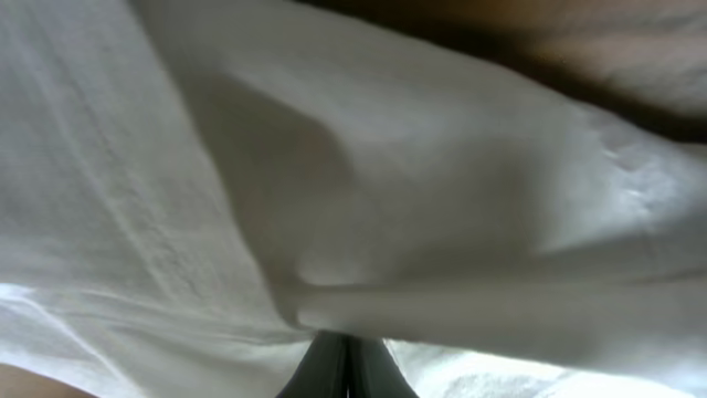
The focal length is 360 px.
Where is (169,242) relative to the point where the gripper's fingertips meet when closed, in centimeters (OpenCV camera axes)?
(-5.6, -2.1, 1.6)

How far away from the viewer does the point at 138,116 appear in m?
0.097

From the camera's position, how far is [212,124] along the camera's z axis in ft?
0.315

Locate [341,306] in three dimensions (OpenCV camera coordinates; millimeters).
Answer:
(-3, 33, 109)

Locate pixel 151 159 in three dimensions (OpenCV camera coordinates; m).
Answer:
(-0.057, -0.011, 0.102)

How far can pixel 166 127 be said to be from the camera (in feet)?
0.320

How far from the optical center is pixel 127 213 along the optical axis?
109 millimetres

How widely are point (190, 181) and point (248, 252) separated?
0.027 m

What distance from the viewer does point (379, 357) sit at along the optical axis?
0.219 ft

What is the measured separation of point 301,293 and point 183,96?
0.065 metres

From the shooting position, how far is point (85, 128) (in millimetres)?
100

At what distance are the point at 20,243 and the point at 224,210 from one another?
73 millimetres

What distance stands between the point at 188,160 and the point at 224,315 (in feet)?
0.169

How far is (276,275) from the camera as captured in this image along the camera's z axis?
0.111 metres

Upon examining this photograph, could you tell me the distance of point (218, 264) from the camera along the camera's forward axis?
112mm

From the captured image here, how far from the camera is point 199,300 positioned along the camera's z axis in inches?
4.54

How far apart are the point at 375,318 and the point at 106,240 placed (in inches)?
3.47

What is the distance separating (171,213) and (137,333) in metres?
0.056

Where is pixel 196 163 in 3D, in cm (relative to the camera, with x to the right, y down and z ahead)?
(-4.4, -1.0, 10.1)

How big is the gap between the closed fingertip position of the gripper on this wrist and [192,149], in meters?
0.065
